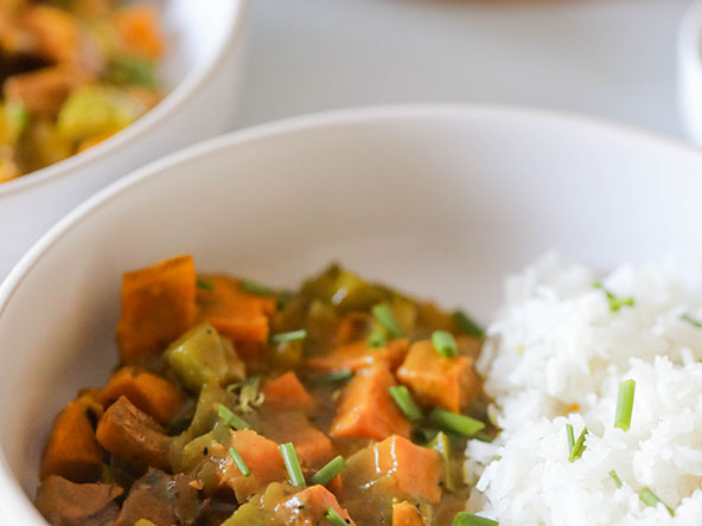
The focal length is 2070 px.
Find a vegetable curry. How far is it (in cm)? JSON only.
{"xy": [274, 461], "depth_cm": 43.6}
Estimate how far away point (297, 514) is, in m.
0.419
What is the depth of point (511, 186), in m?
0.519
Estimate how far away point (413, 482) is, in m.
0.438
